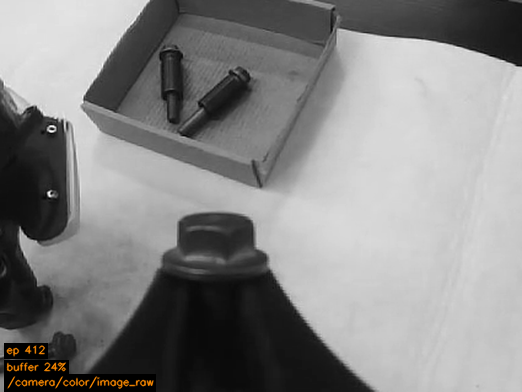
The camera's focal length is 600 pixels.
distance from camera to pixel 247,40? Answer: Approx. 51.7 centimeters.
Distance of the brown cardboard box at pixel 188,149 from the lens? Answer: Approx. 43.7 centimeters.
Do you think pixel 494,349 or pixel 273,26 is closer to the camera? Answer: Pixel 494,349.
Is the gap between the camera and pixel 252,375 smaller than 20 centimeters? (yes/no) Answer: Yes.
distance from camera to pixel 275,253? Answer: Approx. 42.5 centimeters.
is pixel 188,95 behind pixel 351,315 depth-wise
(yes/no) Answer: Yes.
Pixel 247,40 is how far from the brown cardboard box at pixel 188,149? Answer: Approx. 13.5 centimeters.
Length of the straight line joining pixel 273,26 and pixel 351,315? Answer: Approx. 25.1 centimeters.
